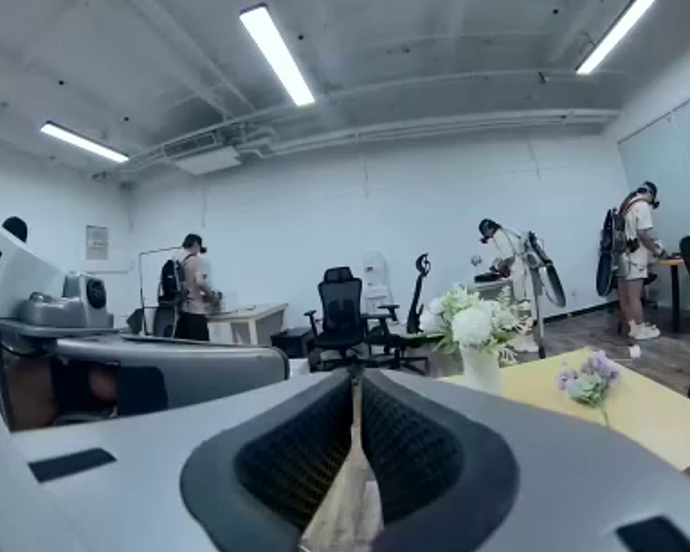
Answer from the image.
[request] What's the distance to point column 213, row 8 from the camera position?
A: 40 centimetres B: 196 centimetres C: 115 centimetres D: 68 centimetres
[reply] B
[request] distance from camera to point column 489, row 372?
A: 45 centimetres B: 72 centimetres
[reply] A
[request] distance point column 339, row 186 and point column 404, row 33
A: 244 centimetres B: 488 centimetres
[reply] A
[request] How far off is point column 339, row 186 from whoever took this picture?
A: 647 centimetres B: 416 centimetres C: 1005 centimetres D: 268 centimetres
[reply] B
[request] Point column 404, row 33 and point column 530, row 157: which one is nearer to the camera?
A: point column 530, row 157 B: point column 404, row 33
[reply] B
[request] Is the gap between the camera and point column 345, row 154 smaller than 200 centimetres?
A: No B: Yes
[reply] A
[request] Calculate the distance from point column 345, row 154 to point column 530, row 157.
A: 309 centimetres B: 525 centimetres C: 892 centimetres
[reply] A
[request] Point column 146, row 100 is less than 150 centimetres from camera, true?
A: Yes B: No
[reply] B
